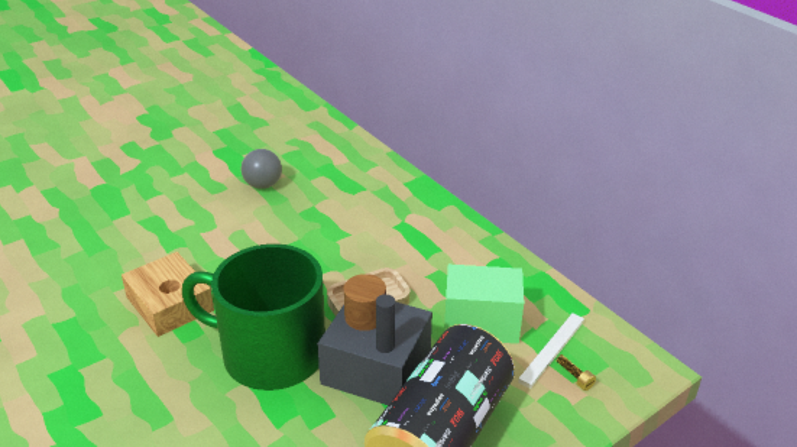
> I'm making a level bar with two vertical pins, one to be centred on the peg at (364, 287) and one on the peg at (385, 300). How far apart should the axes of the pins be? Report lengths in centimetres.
3.8 cm
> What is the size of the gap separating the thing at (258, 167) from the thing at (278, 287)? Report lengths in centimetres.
18.4 cm
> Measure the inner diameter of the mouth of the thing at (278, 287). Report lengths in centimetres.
7.6 cm
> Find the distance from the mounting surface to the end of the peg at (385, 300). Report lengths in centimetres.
4.8 cm
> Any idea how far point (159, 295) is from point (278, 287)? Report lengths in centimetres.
10.2 cm
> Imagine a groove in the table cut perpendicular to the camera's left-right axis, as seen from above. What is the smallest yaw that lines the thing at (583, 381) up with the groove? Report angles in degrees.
37°
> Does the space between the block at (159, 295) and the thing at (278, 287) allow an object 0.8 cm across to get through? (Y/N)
Y
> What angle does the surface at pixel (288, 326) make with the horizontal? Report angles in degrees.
90°
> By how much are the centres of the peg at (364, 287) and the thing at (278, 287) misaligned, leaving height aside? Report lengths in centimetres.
7.7 cm
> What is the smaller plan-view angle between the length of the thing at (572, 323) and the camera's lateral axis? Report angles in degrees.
53°
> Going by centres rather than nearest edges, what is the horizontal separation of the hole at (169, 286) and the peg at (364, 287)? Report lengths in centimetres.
18.0 cm
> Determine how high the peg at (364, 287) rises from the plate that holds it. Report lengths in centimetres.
3.1 cm
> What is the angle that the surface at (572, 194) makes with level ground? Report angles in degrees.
90°
